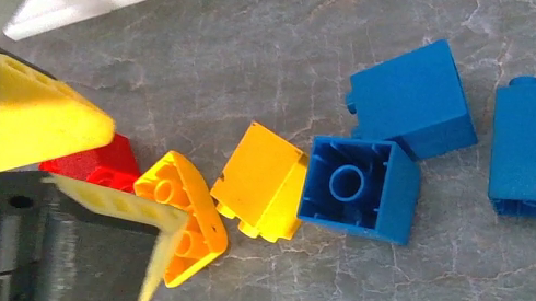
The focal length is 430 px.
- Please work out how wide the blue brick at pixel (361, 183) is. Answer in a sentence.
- I'd say 33mm.
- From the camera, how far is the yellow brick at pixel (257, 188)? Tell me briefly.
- Looks like 181mm.
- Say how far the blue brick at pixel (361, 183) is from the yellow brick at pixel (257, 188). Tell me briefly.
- Around 50mm, point to point.
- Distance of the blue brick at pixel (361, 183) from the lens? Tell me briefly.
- Around 149mm.
